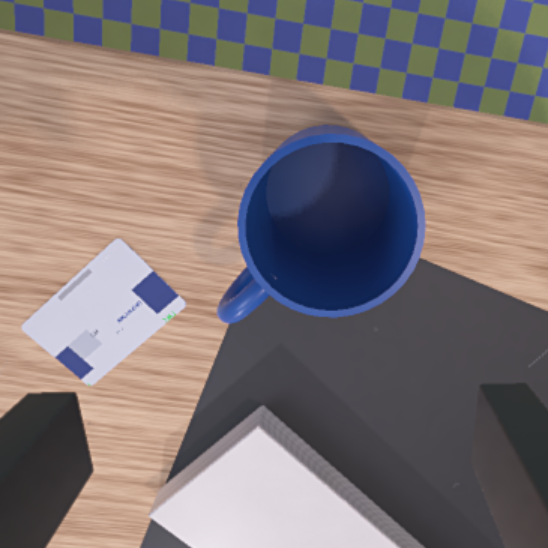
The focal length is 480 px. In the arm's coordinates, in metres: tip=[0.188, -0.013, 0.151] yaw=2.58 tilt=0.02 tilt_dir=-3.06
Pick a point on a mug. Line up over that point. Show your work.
Mug: pixel (326, 227)
Spot straight below the gripper: (304, 225)
Offset right in the image ≈ 0.012 m
Offset up in the image ≈ -0.002 m
Image right, in the arm's axes = (cos(yaw), sin(yaw)) = (cos(2.58), sin(2.58)) = (-0.846, 0.533)
Image up, in the arm's axes = (-sin(yaw), cos(yaw)) = (-0.533, -0.846)
Move = offset right × image right + offset up × image up = 0.012 × (-0.846, 0.533) + (-0.002) × (-0.533, -0.846) = (-0.009, 0.008) m
New position = tip + move = (0.188, -0.013) + (-0.009, 0.008) = (0.179, -0.005) m
Length of the move = √((-0.009)² + 0.008²) = 0.012 m
Already lined up (within 0.02 m)? 0.012 < 0.02, so yes
